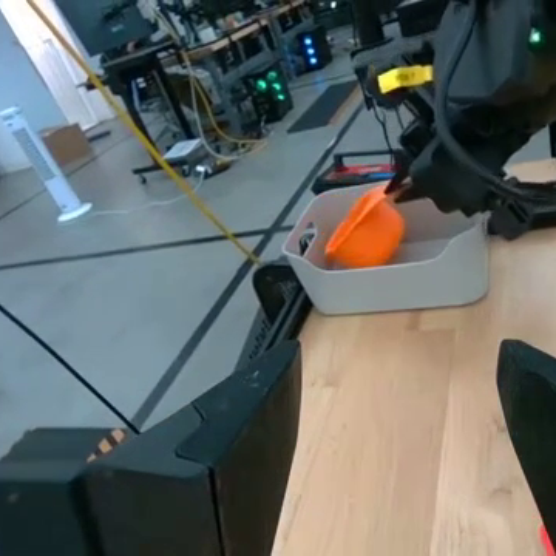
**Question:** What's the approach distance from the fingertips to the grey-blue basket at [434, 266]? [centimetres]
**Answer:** 32.5 centimetres

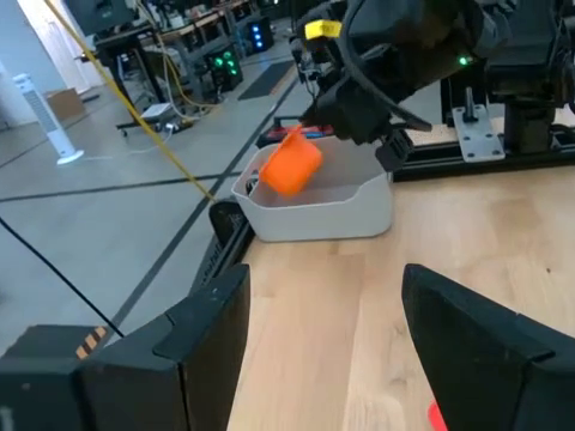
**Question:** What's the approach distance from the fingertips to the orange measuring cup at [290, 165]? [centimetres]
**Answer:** 39.2 centimetres

